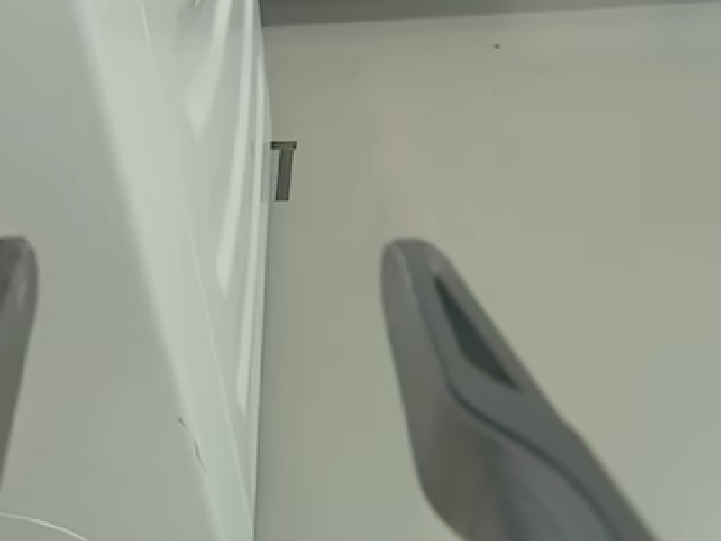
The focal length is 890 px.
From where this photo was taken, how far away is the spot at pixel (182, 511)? 36.6 cm or so.
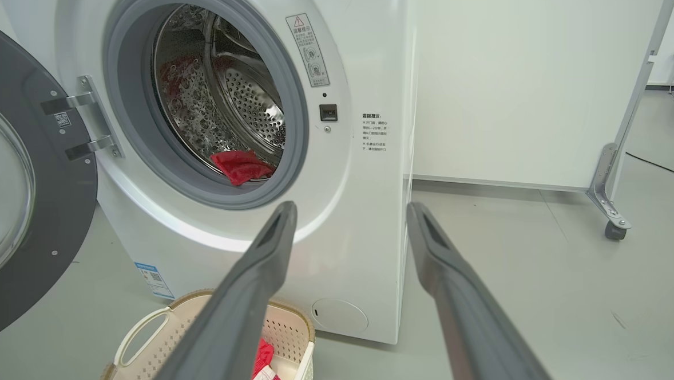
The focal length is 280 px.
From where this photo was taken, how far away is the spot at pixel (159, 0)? 32.1 cm or so.
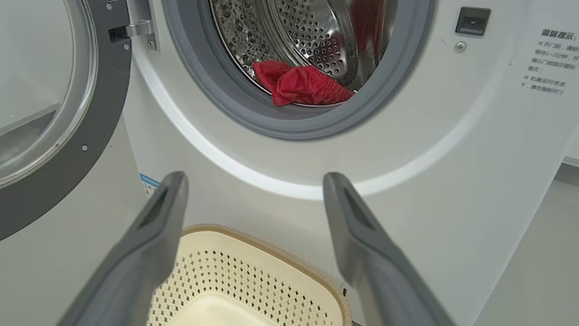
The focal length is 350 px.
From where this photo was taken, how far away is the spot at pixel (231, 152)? 49.5 cm or so.
